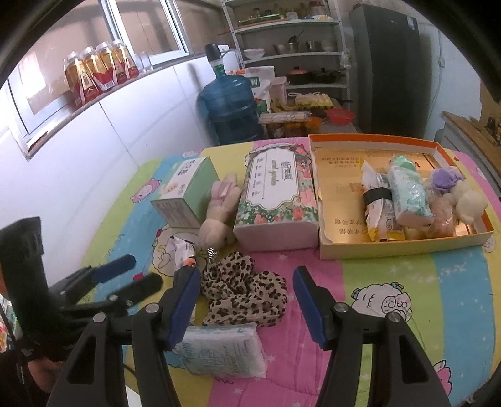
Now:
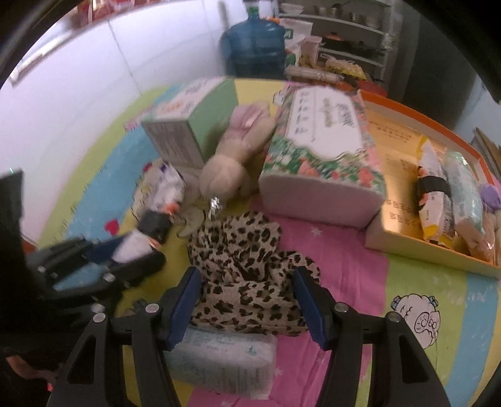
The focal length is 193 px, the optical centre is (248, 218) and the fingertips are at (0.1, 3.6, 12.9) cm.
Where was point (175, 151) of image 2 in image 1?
[178, 219]
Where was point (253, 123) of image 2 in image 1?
[226, 193]
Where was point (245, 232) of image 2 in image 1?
[231, 265]
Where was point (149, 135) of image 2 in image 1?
[157, 209]
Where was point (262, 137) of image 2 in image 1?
[233, 201]
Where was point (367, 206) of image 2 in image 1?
[306, 231]
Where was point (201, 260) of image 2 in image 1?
[206, 288]
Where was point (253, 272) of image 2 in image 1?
[239, 289]
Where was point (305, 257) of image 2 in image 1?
[272, 272]
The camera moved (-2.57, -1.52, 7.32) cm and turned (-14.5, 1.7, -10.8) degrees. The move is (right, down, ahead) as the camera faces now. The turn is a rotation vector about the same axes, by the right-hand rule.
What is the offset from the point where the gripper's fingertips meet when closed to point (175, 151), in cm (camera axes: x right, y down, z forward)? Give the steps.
Same point in image 1: (178, 219)
Lens distortion: small
With the camera's turn undone = (178, 219) rotated by (14.5, -1.7, 10.8) degrees = (174, 154)
Parallax in y = 154 - 151 = 3 px, too small to triangulate
Estimated depth: about 18.0 cm
Right of the camera: about -7.5 cm
Down from the camera: about -7.0 cm
Offset = (right, down, depth) - fingertips = (-7.5, -7.0, 18.0) - (0.1, 3.6, 12.9) = (-7.6, -10.6, 5.1) cm
If I closed now, would that point be between the fingertips? no
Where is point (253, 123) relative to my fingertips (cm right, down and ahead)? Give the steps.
Same point in image 1: (226, 193)
Lens distortion: small
With the camera's turn undone = (226, 193) rotated by (14.5, -1.7, 10.8) degrees = (229, 136)
Parallax in x = 229 - 253 = -24 px
Pixels from centre = 229 - 248 = -19 px
Depth = (focal length * move right - pixels from centre * move ahead) / parallax = (193 * (-2.57) - (-19) * 7.32) / (-24) = (-496.01 - (-139.08)) / (-24) = -356.93 / (-24) = 14.9 cm
Right of the camera: about 0.5 cm
Down from the camera: about -8.1 cm
Offset = (right, down, depth) - fingertips = (0.5, -8.1, 14.9) - (0.1, 3.6, 12.9) = (0.4, -11.7, 2.0) cm
If I closed now, would that point be between the fingertips? no
